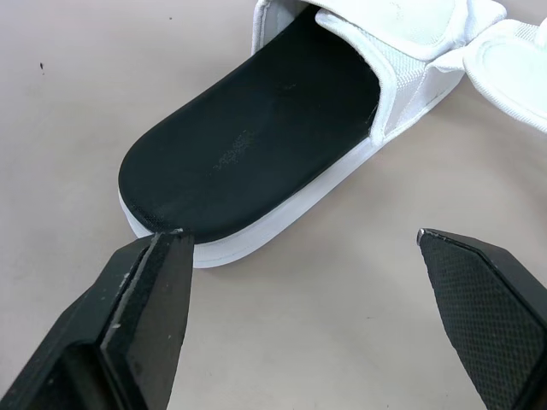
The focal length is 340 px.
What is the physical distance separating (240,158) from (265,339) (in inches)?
2.87

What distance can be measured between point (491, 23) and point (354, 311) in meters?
0.133

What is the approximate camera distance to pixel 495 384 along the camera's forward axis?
0.217 ft

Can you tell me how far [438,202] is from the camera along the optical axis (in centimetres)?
15.5

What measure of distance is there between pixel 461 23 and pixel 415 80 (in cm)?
3.3

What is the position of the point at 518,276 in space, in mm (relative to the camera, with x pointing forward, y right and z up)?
(67, 49, -14)

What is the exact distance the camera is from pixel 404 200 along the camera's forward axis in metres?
0.154

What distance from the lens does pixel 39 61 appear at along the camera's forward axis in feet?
0.670

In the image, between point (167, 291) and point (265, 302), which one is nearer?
point (167, 291)

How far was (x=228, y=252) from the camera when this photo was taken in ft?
0.444

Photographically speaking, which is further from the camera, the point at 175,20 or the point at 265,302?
the point at 175,20

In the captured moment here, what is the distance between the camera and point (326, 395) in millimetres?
121

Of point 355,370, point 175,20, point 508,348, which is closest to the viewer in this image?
point 508,348

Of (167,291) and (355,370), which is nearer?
(167,291)

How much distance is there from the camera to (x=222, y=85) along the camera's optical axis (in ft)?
0.514

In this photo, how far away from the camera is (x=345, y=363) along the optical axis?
124 mm

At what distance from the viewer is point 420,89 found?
0.144 metres

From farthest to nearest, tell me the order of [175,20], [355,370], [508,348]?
[175,20]
[355,370]
[508,348]

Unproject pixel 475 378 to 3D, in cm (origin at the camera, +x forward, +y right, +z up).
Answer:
(7.2, 4.4, -3.8)

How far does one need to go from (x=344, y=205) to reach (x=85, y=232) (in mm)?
119

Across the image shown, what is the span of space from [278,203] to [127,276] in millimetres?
75

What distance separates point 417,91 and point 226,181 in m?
0.090

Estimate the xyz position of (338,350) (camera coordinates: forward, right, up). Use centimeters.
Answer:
(12.7, 2.5, -5.5)
